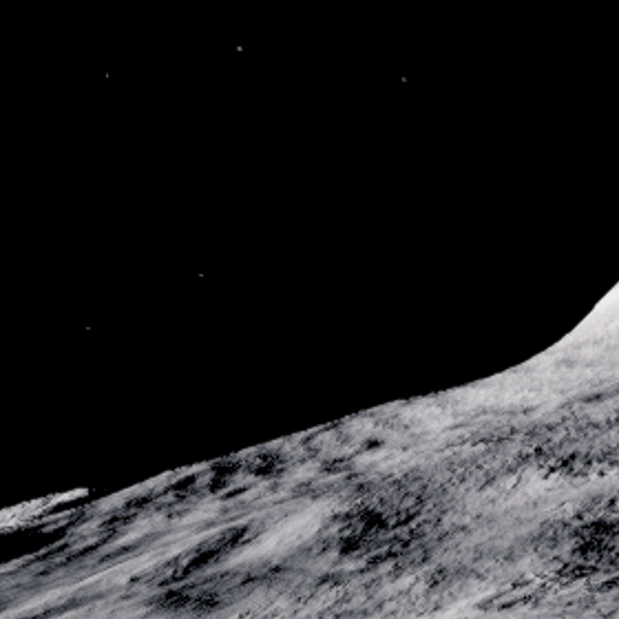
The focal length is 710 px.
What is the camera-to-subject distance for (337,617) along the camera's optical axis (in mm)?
29570

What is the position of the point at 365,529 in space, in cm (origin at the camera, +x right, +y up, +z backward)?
(479, -1904, -5831)

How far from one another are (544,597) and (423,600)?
10.2 meters

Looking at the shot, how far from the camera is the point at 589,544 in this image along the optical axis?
94.3 feet

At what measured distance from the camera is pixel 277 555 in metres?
58.8

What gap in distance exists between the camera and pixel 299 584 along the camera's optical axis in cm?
4315

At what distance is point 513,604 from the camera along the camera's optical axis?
19146 millimetres

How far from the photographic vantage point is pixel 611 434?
213ft

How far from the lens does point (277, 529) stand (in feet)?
244

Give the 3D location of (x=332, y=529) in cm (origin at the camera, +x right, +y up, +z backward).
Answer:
(213, -2033, -6265)

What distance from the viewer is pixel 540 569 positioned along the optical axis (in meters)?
26.4

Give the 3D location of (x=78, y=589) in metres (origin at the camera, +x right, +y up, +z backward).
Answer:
(-24.66, -31.06, -78.66)

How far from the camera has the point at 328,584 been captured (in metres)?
39.9
